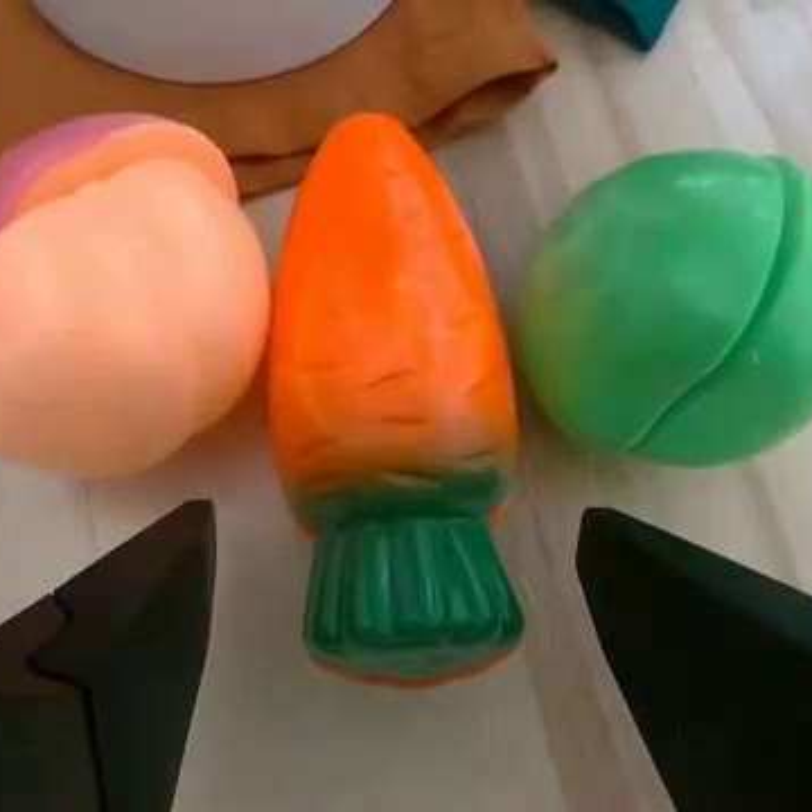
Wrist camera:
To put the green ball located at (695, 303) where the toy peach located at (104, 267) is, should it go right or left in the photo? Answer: left
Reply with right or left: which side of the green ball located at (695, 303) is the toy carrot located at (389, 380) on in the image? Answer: left
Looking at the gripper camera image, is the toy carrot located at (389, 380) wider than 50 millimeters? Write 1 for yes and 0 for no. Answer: 0
